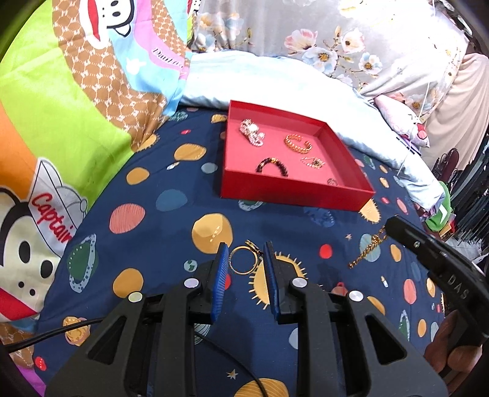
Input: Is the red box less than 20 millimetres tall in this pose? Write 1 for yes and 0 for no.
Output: 0
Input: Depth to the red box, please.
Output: About 332 millimetres
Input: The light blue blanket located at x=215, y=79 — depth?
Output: About 460 millimetres
